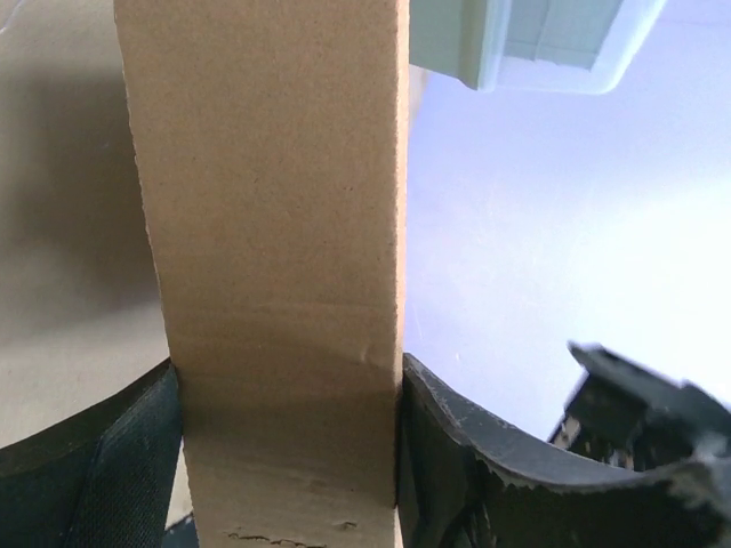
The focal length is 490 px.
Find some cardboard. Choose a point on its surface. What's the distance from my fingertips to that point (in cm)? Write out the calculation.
Where the fingertips would meet: at (295, 359), depth ≈ 14.8 cm
Cardboard: at (268, 80), depth ≈ 10.0 cm
Forward = object depth - fingertip depth = 10.0 - 14.8 = -4.8 cm
Right of the fingertips ≈ -0.3 cm
Down from the fingertips ≈ -6.5 cm
Distance = sqrt(forward^2 + right^2 + down^2) = sqrt((-4.8)^2 + (-0.3)^2 + (-6.5)^2) = 8.1 cm
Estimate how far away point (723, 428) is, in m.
0.326
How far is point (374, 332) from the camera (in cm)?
11.3
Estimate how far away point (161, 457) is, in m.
0.115
